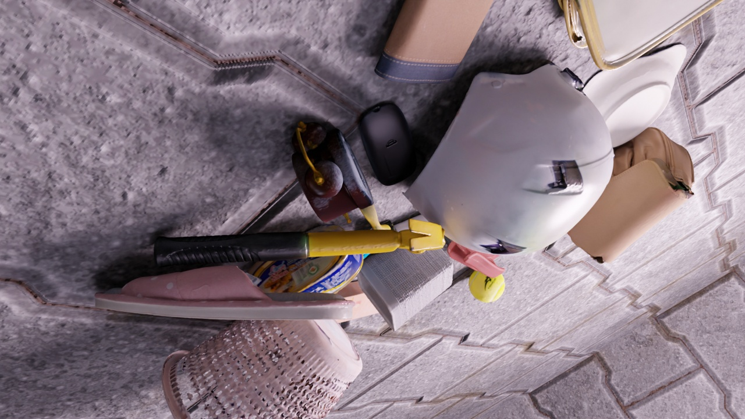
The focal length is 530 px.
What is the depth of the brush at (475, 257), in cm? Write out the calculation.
Edges: (447, 251), (504, 270)
Physical size across the view ≈ 9.3 cm
Size in pixels = √((504 − 447)² + (270 − 251)²) = 60 px
Depth = focal length × physical size / size in pixels = 530 × 9.3 / 60 = 82.2 cm
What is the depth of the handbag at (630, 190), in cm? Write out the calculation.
Edges: (571, 240), (684, 148)
Physical size across the view ≈ 21.9 cm
Size in pixels = √((684 − 571)² + (240 − 148)²) = 146 px
Depth = focal length × physical size / size in pixels = 530 × 21.9 / 146 = 79.5 cm
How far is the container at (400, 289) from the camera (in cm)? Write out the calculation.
Edges: (373, 305), (442, 249)
Physical size across the view ≈ 12.6 cm
Size in pixels = √((442 − 373)² + (305 − 249)²) = 89 px
Depth = focal length × physical size / size in pixels = 530 × 12.6 / 89 = 75.0 cm
